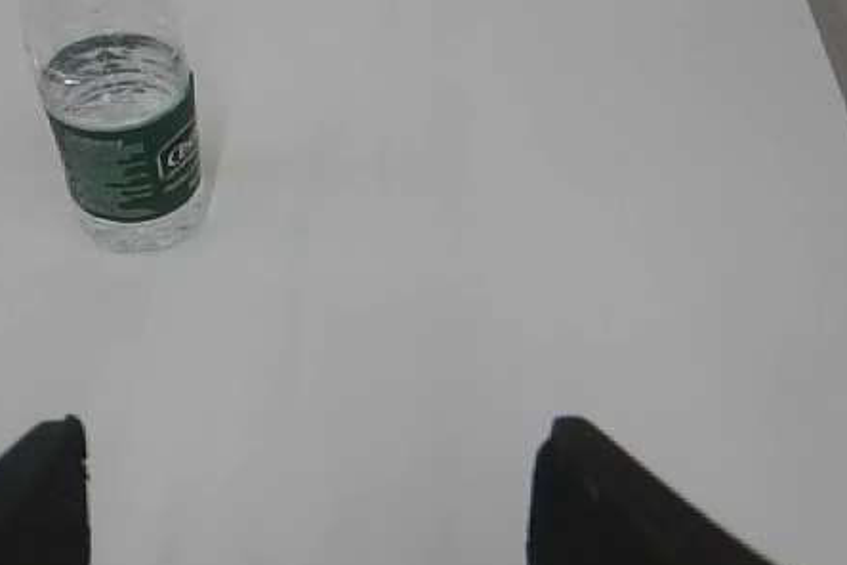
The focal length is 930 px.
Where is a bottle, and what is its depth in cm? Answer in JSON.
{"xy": [103, 44], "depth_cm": 34.4}
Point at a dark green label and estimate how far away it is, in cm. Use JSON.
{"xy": [132, 174], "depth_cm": 37.9}
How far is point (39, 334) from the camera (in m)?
0.395
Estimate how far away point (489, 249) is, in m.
0.426
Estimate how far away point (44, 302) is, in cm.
40.6
